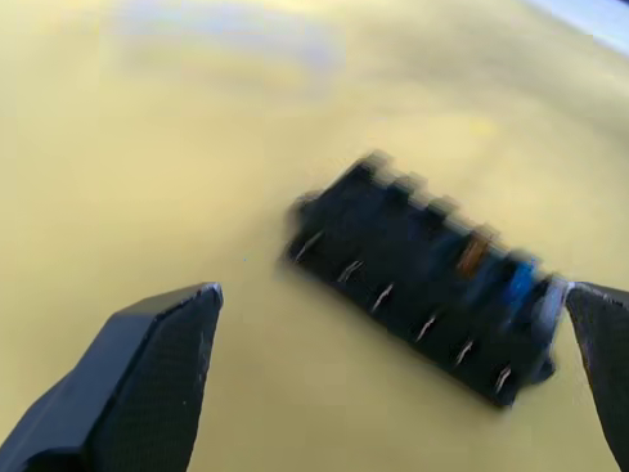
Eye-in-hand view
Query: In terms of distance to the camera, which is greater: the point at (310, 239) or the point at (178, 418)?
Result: the point at (310, 239)
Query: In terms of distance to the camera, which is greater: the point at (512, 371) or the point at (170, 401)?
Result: the point at (512, 371)
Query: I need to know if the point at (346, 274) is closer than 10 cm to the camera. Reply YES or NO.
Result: NO
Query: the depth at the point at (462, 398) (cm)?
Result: 16.1 cm
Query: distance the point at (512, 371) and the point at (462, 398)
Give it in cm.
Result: 1.9 cm
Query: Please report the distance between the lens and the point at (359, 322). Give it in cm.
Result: 17.3 cm
